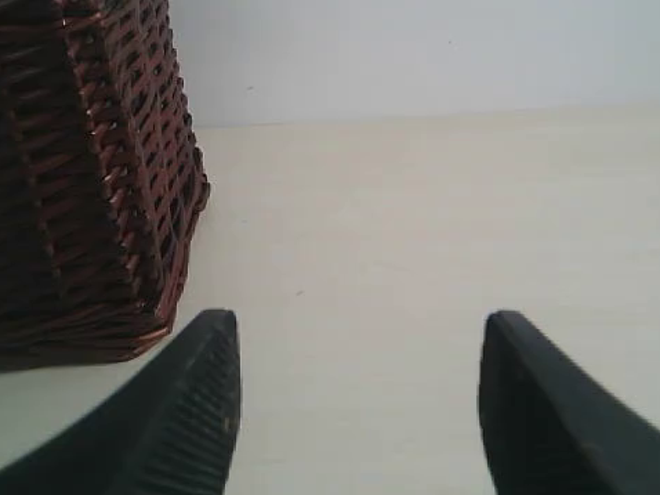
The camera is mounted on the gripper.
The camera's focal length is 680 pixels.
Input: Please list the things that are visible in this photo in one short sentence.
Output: A dark brown wicker basket, a pale flat surface, a whitish wall and two dark gripper fingers are visible.
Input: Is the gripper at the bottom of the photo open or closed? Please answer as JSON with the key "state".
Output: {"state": "open"}
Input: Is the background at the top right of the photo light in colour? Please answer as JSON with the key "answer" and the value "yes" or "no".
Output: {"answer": "yes"}
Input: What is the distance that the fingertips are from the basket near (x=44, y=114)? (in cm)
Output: About 28.3cm from the basket near (x=44, y=114).
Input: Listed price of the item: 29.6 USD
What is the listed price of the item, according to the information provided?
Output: 29.6 USD
